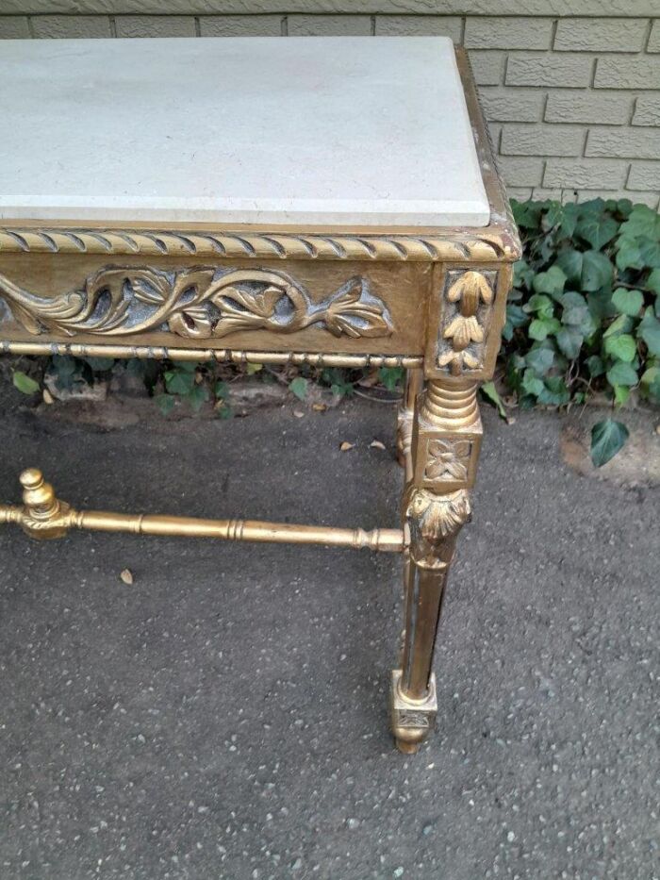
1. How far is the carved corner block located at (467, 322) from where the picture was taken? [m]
1.48 metres
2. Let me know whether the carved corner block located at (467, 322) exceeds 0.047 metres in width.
yes
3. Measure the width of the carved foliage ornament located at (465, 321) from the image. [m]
0.05 metres
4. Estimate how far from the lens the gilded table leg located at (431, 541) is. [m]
1.69 metres
